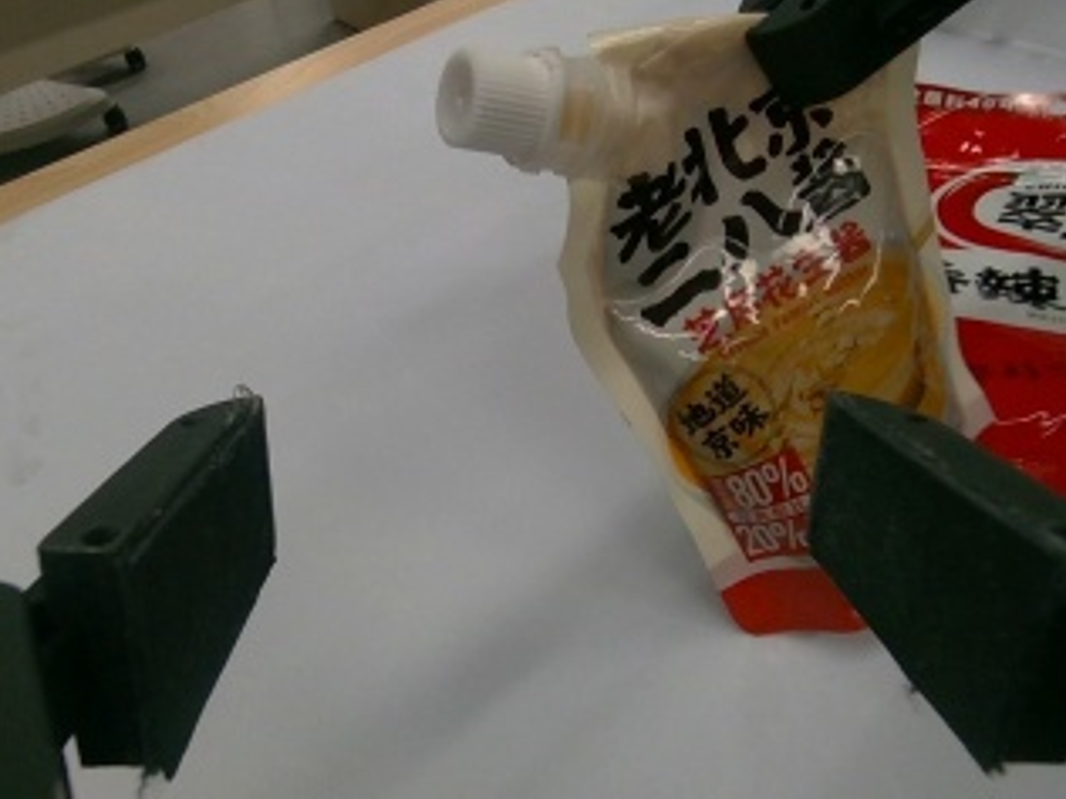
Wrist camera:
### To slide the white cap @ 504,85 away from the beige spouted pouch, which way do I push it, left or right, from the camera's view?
Left

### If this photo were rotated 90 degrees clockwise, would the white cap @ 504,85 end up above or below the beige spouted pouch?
Above

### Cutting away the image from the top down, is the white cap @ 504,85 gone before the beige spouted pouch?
Yes

